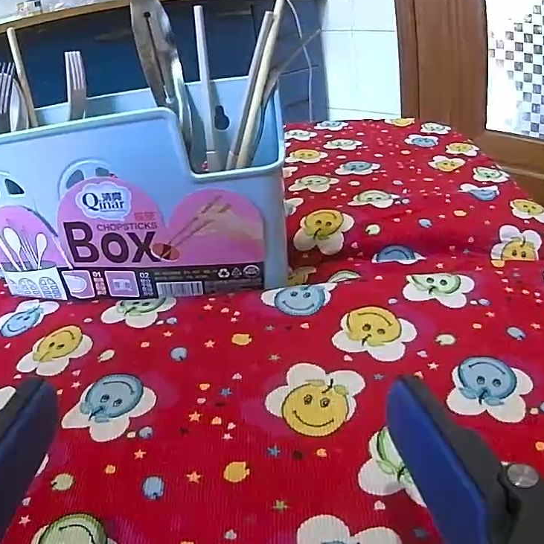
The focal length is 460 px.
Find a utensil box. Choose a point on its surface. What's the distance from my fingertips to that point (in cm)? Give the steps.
Where the fingertips would meet: at (223, 383), depth ≈ 12.9 cm
Utensil box: at (97, 205), depth ≈ 23.3 cm
Ahead = object depth − fingertip depth = 23.3 − 12.9 = 10.4 cm
Right of the fingertips ≈ -6.6 cm
Down from the fingertips ≈ -6.4 cm
Distance = √(ahead² + right² + down²) = √(10.4² + (-6.6)² + (-6.4)²) = 13.9 cm
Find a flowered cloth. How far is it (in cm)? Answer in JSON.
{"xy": [220, 531], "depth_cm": 12.9}
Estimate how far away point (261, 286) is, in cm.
25.3
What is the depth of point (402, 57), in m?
1.328
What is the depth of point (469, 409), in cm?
15.1
